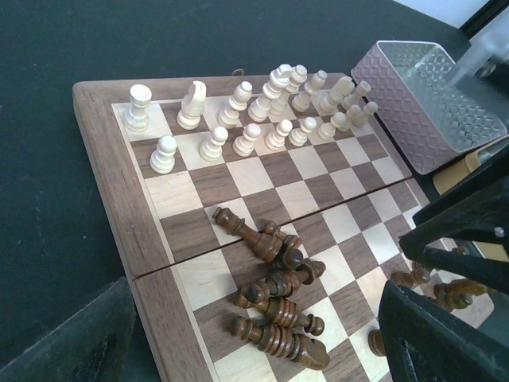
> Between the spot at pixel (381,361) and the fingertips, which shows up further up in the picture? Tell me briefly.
In the picture, the fingertips appear further up.
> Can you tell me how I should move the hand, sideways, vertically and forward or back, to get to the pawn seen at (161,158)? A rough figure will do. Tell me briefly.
Roughly 6 cm to the left, 0 cm up and 12 cm forward.
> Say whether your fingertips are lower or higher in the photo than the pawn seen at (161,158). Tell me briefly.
The fingertips are lower in the photo.
